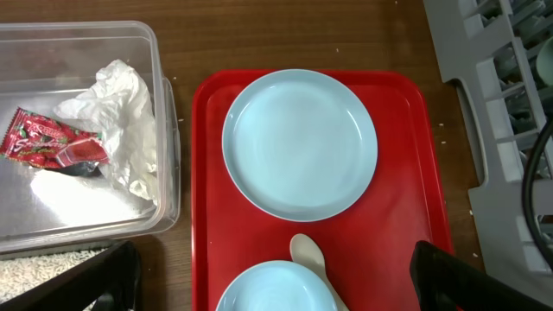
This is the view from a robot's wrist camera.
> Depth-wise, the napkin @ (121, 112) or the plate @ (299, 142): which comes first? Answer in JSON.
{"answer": "napkin"}
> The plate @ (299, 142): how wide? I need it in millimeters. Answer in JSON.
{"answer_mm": 185}
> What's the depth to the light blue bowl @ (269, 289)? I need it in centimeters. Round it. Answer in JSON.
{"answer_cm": 30}
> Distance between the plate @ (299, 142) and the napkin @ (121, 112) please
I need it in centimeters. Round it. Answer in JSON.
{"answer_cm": 19}
